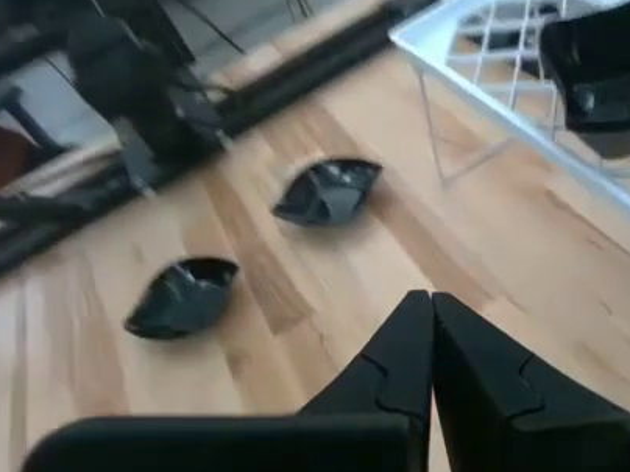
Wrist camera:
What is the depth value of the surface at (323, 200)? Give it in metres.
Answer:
It's roughly 0.48 metres from the lens.
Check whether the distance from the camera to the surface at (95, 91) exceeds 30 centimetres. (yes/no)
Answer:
Yes.
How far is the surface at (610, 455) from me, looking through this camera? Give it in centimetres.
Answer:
It's about 4 centimetres away.
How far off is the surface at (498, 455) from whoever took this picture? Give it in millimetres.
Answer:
That's 60 millimetres.
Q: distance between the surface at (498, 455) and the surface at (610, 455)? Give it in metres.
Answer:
0.03 metres or so.
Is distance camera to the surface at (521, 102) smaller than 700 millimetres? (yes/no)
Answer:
Yes.
